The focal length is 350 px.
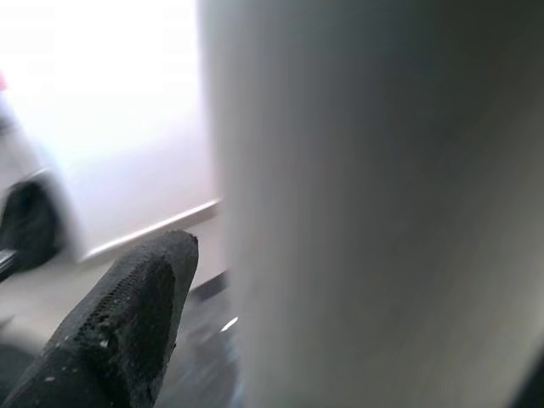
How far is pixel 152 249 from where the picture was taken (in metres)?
0.067

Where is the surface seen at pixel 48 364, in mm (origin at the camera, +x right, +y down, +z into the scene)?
(-37, 26, 57)

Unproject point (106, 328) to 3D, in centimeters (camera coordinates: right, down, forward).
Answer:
(-3.0, 2.2, 6.3)

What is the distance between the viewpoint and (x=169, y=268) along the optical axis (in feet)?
0.216

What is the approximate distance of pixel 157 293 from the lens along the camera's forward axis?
6.4 cm

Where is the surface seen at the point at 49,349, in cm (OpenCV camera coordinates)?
(-3.9, 2.5, 6.1)

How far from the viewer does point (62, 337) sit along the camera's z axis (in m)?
0.062

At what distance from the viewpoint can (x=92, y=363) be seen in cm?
6.0

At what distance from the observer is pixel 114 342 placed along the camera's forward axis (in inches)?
2.46

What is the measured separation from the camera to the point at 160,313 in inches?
2.57

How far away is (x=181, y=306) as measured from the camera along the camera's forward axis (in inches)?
2.76

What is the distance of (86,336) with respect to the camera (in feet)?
0.205
